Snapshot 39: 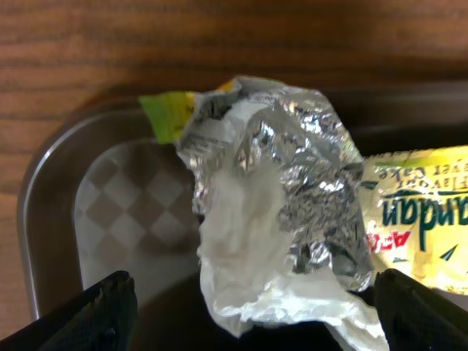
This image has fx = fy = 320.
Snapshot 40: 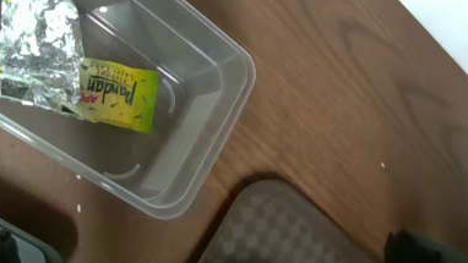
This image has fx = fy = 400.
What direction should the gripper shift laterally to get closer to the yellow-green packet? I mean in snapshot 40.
left

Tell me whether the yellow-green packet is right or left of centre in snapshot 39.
right

